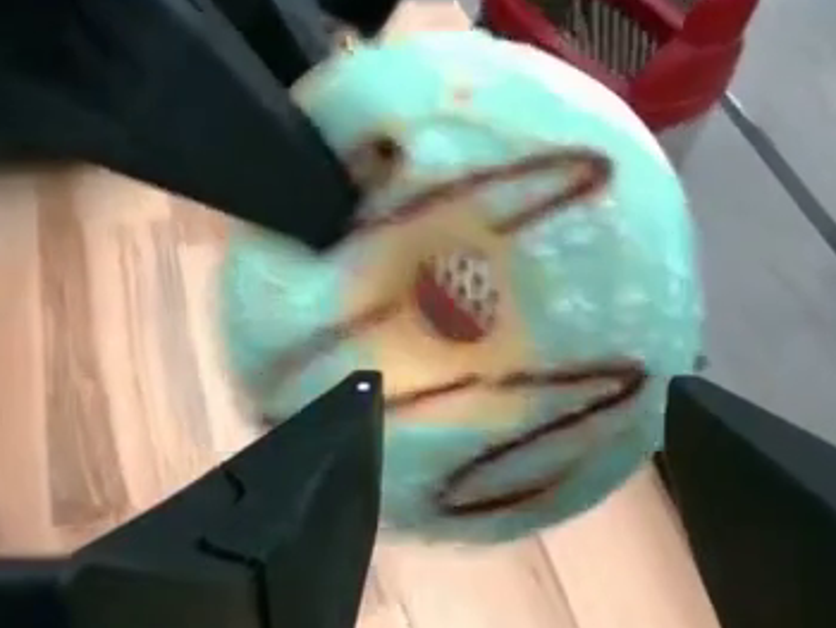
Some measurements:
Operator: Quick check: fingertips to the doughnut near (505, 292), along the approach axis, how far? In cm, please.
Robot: 1.0 cm.
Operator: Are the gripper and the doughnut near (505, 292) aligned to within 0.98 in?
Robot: Yes.
